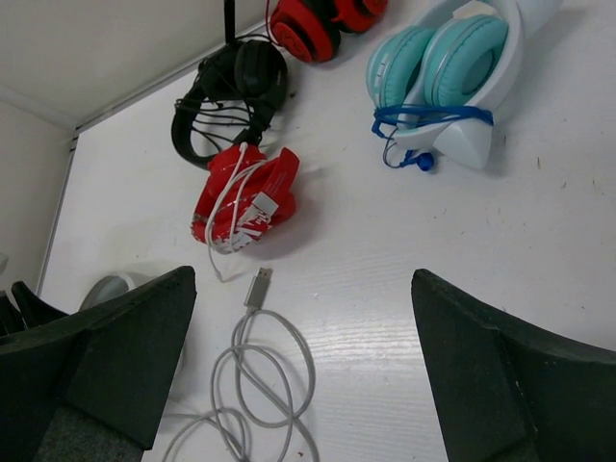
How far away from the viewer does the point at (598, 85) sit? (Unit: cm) 31.3
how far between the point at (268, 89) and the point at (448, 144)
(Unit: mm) 243
